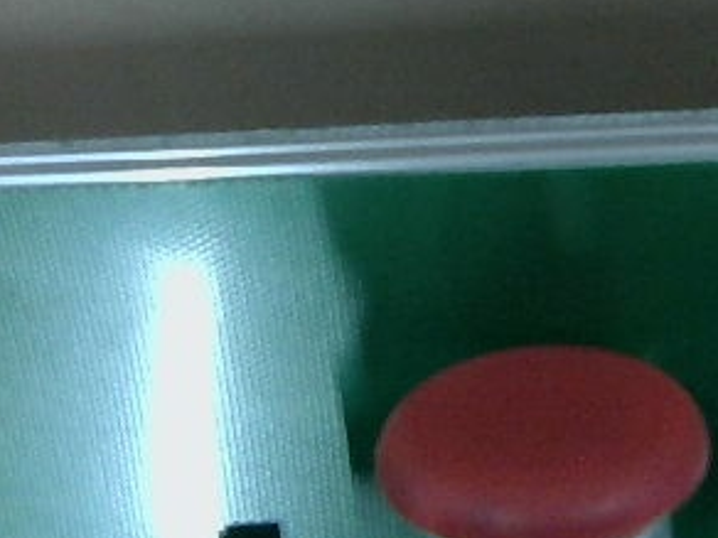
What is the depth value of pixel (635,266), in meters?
0.148m
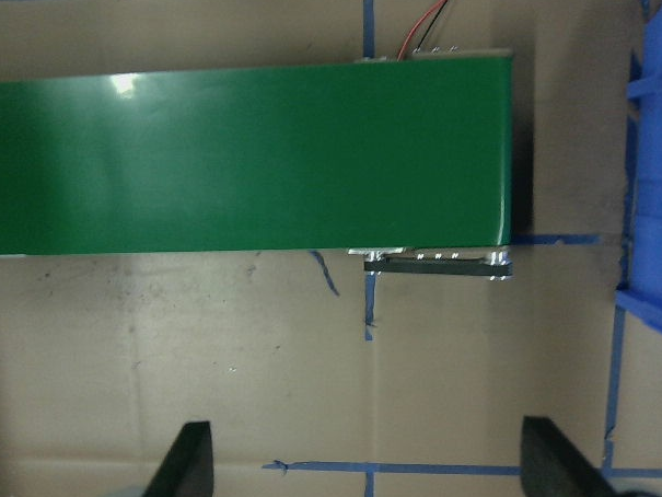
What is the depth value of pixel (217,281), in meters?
0.510m
